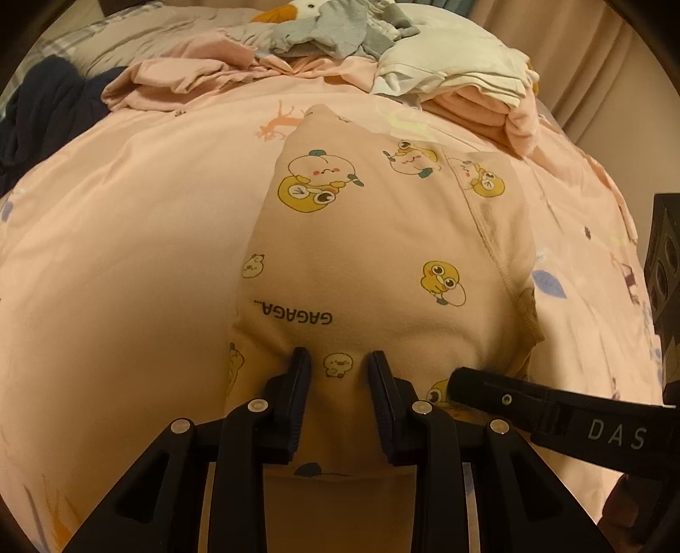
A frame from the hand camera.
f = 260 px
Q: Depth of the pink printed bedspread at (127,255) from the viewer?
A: Approximately 11.4 centimeters
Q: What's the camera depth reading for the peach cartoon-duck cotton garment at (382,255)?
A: Approximately 12.6 centimeters
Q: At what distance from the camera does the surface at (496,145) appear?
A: Approximately 32.1 centimeters
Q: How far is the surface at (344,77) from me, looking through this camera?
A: Approximately 29.4 centimeters
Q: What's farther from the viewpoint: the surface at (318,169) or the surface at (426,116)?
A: The surface at (426,116)
